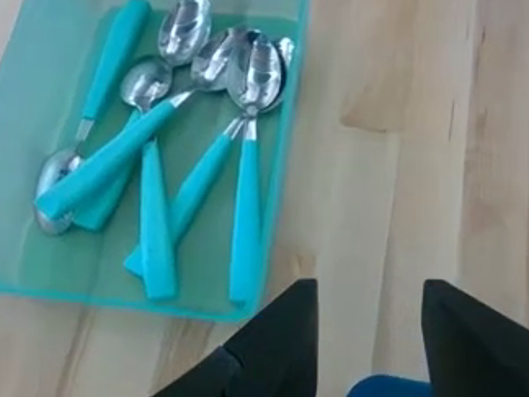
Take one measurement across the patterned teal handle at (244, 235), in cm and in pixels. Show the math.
True size ≈ 11.0 cm
Opposite edges: (244, 141), (244, 304)
Apparent size = 304 - 141 = 163 px
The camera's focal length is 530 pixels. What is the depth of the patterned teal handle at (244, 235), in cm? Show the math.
Distance = focal length · true size / apparent size = 530 · 11.0 / 163 = 35.8 cm
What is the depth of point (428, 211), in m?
0.351
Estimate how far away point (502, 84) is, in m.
0.383
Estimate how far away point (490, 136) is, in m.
0.369
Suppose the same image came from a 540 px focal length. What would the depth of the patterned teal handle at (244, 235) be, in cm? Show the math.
Distance = focal length · true size / apparent size = 540 · 11.0 / 163 = 36.4 cm
